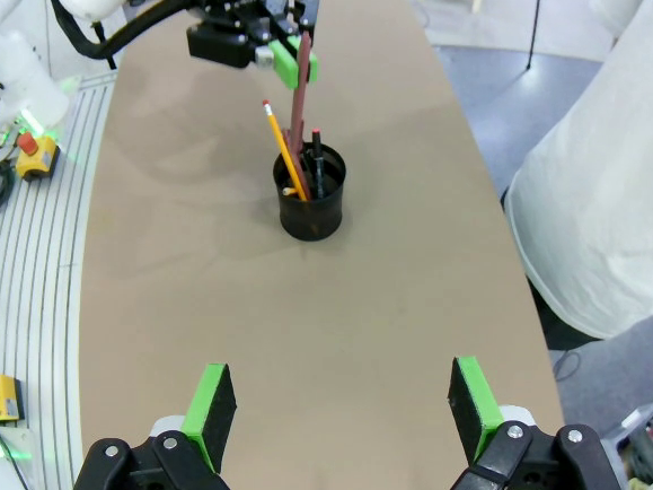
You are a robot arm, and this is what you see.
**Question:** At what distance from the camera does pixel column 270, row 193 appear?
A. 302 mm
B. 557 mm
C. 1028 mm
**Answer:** B

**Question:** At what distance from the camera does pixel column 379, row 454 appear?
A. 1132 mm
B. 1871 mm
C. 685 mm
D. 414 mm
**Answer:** D

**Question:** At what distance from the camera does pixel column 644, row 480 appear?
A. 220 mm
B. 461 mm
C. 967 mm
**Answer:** C

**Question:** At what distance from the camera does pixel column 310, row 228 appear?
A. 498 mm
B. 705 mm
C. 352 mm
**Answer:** A

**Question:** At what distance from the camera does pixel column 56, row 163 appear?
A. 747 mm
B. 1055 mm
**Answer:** A

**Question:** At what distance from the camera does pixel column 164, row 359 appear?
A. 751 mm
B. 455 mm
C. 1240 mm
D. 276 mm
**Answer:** B

